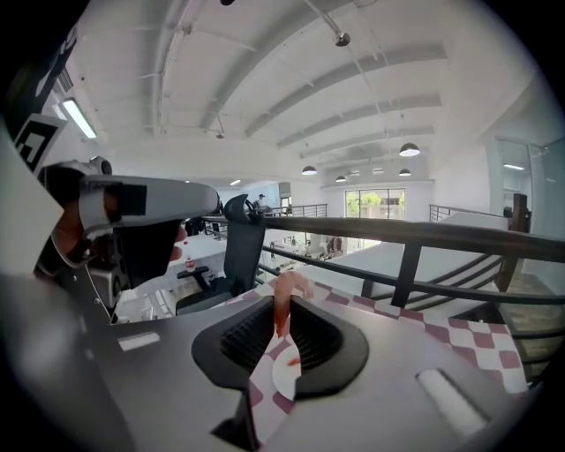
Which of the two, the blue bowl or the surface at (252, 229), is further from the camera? Blue bowl not found
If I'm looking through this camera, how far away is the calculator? Not visible
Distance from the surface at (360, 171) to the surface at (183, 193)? 6.72 m
